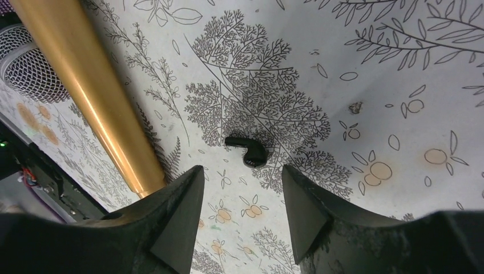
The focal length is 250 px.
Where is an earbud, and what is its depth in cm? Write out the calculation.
Pixel: (256, 154)
Opposite edges: (236, 137), (264, 164)
Apparent span = sqrt((264 - 236)^2 + (164 - 137)^2) = 39 px
True span: about 2.4 cm
Distance from the camera = focal length * true span / apparent span = 250 * 2.4 / 39 = 15.4 cm
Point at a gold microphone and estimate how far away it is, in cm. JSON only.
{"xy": [54, 19], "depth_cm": 14.5}
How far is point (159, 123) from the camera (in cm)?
19.3
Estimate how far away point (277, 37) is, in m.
0.118
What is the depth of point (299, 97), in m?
0.127
